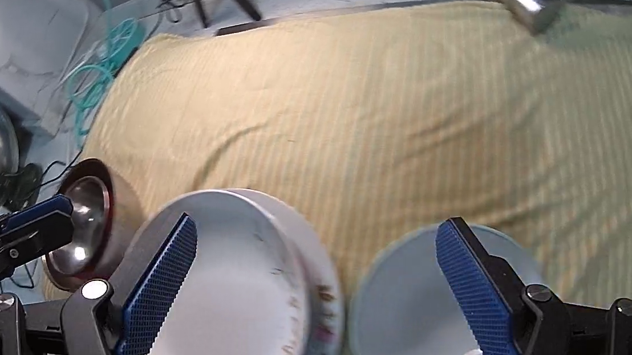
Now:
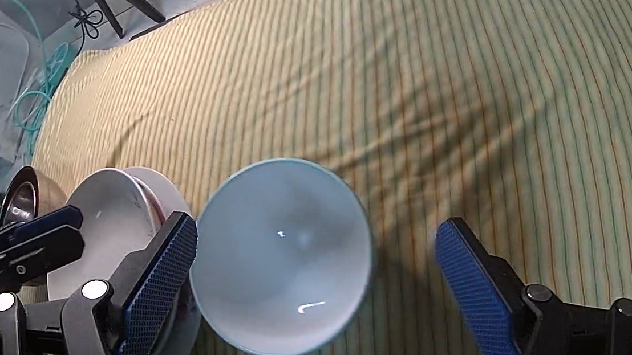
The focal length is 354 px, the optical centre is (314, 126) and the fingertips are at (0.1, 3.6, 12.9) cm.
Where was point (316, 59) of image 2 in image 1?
[465, 110]
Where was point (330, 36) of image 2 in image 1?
[478, 88]
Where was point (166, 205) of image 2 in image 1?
[294, 241]
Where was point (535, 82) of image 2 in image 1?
out of view
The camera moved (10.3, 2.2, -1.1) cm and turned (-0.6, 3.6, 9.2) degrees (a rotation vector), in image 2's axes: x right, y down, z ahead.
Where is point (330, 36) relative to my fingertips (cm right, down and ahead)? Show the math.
In image 1: (478, 88)
Lens distortion: too large to triangulate
Depth ≈ 30.4 cm
Right of the camera ≈ 1.4 cm
Down from the camera ≈ -8.0 cm
From the fingertips = (right, down, depth) − fingertips = (1.4, -8.0, 30.4) − (0.1, 3.6, 12.9) = (1.3, -11.6, 17.5) cm
Would closing now pinch that exact spot? no
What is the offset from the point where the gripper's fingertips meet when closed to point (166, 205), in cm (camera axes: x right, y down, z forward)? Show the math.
In image 1: (294, 241)
Lens distortion: too large to triangulate
Depth ≈ 24.7 cm
Right of the camera ≈ -11.2 cm
Down from the camera ≈ 6.0 cm
From the fingertips = (right, down, depth) − fingertips = (-11.2, 6.0, 24.7) − (0.1, 3.6, 12.9) = (-11.3, 2.4, 11.8) cm
Would closing now pinch that exact spot? no
